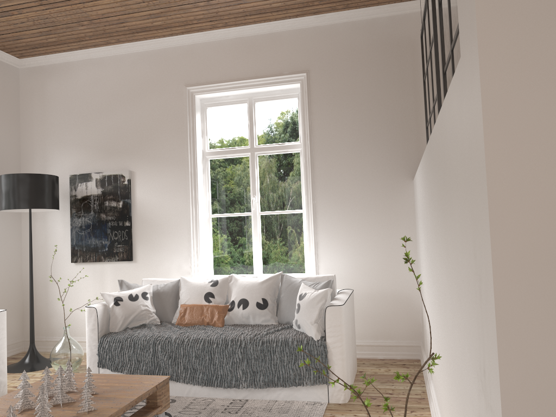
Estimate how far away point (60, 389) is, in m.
2.409
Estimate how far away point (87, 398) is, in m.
2.298
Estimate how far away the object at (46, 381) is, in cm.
258.0
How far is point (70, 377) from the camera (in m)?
2.621
